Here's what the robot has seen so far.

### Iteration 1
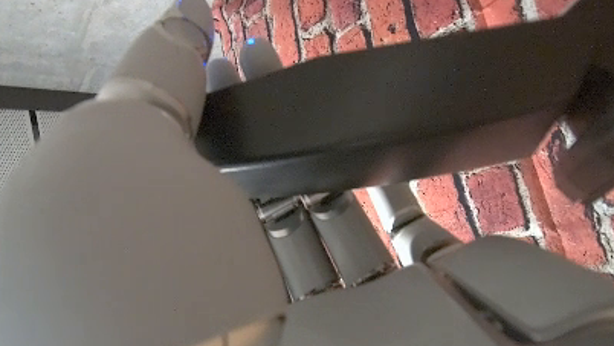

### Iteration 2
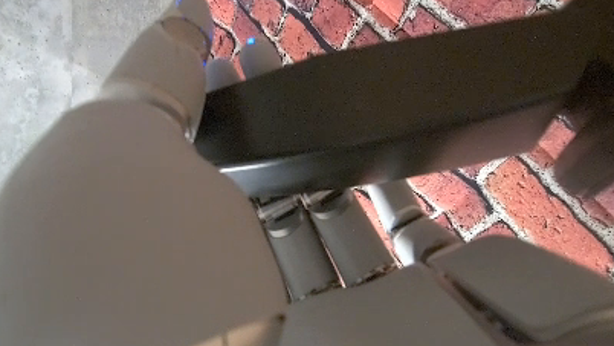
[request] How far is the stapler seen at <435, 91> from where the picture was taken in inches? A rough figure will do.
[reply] 4
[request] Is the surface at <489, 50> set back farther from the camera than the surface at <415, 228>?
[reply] no
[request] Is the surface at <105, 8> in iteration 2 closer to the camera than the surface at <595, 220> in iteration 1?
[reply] no
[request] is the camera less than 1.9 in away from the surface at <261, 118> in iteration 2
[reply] no
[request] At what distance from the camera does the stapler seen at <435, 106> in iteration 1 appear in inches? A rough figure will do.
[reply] 4
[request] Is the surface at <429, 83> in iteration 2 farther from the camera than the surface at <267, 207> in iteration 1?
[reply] no
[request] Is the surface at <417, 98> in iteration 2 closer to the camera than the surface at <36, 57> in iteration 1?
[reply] yes
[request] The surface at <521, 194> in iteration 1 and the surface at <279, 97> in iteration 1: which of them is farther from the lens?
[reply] surface at <521, 194> in iteration 1
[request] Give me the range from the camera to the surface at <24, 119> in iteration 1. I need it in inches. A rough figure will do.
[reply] 42
